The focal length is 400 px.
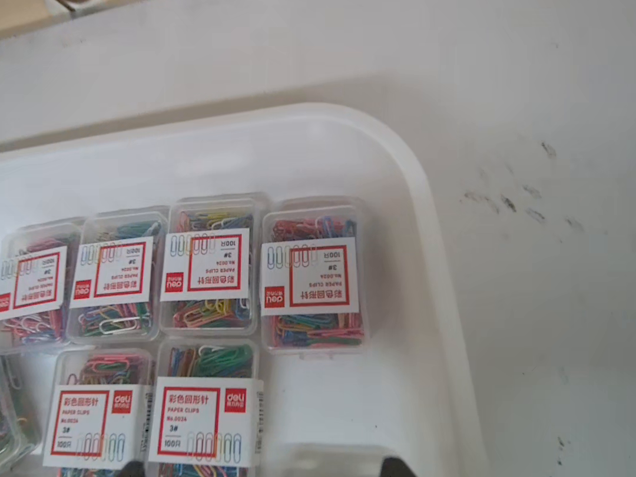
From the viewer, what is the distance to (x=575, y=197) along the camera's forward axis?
0.765 feet

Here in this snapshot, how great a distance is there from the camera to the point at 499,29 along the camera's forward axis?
0.910ft

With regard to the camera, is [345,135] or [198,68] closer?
[345,135]

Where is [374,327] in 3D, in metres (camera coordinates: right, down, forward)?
(0.027, 0.043, 0.209)

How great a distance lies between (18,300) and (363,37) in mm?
273

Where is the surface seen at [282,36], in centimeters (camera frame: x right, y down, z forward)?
(-2.8, -13.7, 29.6)

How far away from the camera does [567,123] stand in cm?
24.9

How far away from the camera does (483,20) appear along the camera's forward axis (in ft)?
0.923

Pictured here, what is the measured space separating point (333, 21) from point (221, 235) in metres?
0.176

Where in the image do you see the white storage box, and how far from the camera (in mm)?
(413, 172), 183 mm

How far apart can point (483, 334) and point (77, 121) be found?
0.309 m

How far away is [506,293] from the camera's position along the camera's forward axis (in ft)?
0.714

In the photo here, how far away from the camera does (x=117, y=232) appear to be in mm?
221

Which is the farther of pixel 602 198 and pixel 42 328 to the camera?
pixel 602 198

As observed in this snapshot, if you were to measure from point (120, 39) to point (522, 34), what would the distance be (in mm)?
293

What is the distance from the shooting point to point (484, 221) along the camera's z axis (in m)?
0.232

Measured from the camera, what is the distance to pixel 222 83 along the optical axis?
11.28 inches
